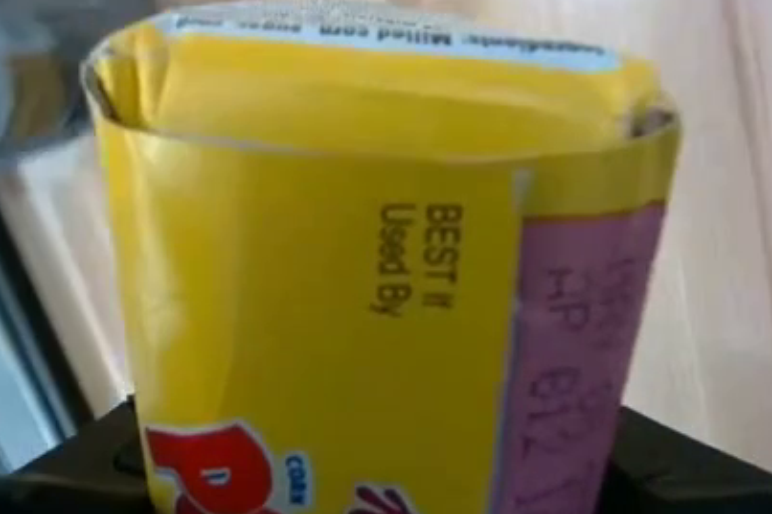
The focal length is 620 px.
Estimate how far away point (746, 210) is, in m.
0.25
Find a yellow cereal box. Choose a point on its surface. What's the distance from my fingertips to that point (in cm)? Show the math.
Where the fingertips would meet: pixel (356, 350), depth ≈ 11.0 cm
Yellow cereal box: pixel (389, 167), depth ≈ 4.6 cm
Ahead = object depth - fingertip depth = 4.6 - 11.0 = -6.4 cm
Right of the fingertips ≈ -0.3 cm
Down from the fingertips ≈ -2.5 cm
Straight-line distance = √(ahead² + right² + down²) = √((-6.4)² + (-0.3)² + (-2.5)²) = 6.9 cm
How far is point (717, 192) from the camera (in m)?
0.25
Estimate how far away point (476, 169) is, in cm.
4.6
